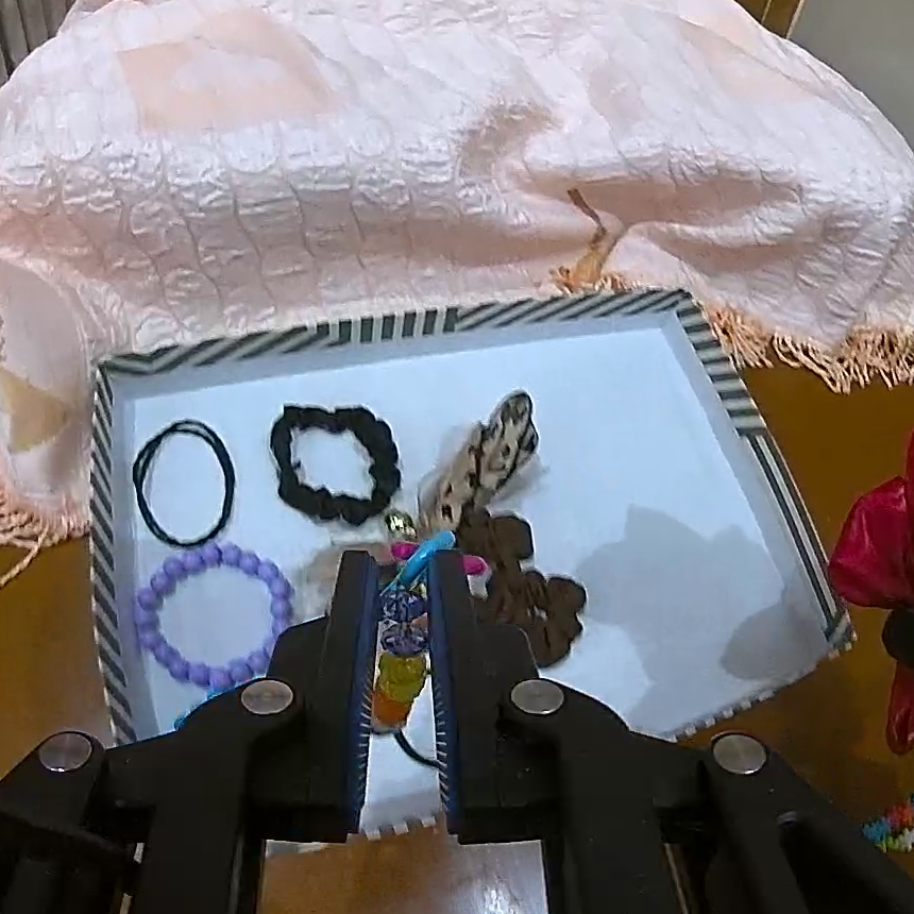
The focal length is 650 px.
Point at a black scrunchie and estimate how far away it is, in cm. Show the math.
Pixel: (325, 506)
Opposite edges: (276, 465), (398, 467)
Size in pixels = sqrt((398 - 276)^2 + (467 - 465)^2) = 122 px
Physical size ≈ 5.7 cm
Distance = focal length * physical size / size in pixels = 650 * 5.7 / 122 = 30.4 cm
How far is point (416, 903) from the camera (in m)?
0.209
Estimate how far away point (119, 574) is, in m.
0.256
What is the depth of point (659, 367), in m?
0.369
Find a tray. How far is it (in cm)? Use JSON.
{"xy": [656, 492], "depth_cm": 32.3}
